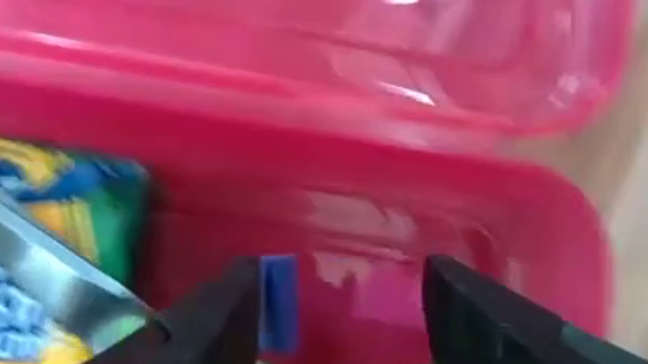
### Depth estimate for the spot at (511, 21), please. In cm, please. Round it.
18

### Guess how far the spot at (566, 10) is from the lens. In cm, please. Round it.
19

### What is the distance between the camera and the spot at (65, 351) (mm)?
117

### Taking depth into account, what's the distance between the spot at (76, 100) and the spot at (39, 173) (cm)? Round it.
2

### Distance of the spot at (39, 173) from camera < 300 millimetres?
yes

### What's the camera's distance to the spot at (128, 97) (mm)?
134

